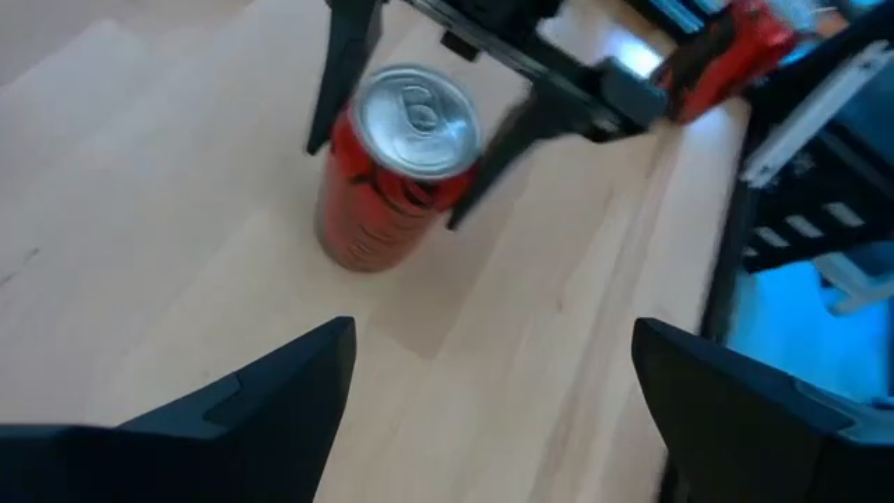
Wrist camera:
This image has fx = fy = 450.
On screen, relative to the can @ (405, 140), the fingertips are lower.
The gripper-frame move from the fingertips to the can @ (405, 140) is 29 millimeters to the left, 37 millimeters up and 94 millimeters forward.
